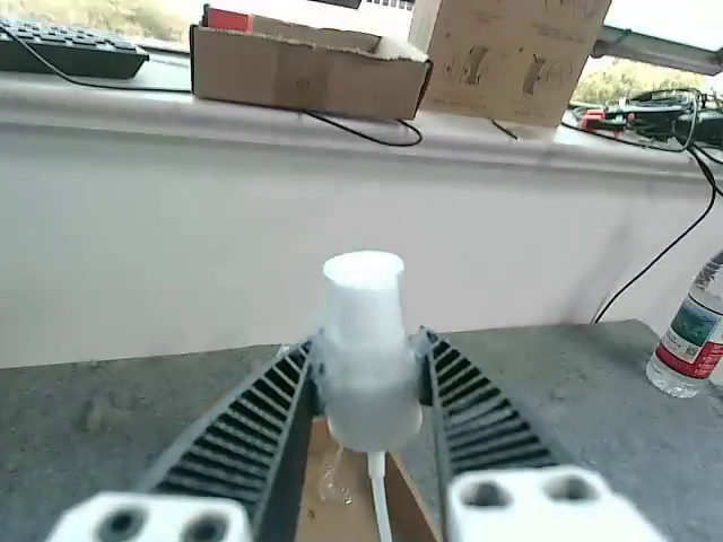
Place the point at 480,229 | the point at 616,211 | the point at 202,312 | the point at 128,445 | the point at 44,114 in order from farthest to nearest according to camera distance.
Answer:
the point at 616,211 → the point at 480,229 → the point at 202,312 → the point at 128,445 → the point at 44,114

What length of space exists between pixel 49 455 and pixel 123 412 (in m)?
0.067

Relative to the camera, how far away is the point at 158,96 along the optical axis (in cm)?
41.6

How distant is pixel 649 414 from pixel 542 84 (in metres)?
0.411

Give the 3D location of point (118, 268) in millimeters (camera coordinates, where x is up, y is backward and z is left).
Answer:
(2, -467, 221)

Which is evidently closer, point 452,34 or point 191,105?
point 191,105

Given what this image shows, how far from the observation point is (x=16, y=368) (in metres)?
0.487

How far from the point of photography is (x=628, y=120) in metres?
0.676

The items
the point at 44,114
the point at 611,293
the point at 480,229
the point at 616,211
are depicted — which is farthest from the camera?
the point at 611,293

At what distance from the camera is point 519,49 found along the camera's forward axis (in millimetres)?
558

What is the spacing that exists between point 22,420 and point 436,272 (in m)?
0.431

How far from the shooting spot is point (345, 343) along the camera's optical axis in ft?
0.398

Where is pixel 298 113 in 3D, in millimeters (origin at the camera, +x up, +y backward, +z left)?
(140, -455, 55)

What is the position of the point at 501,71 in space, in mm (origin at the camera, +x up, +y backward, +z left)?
(219, -565, -154)

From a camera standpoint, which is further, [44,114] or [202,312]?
[202,312]

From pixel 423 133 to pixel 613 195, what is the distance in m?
0.299

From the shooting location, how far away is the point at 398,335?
123 millimetres

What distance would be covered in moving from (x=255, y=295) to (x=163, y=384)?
0.409 ft

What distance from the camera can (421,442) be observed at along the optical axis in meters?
0.505

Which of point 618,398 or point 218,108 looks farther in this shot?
point 618,398

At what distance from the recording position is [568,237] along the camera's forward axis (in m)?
0.653

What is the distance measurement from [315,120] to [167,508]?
1.384ft

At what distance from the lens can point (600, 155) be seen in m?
0.594
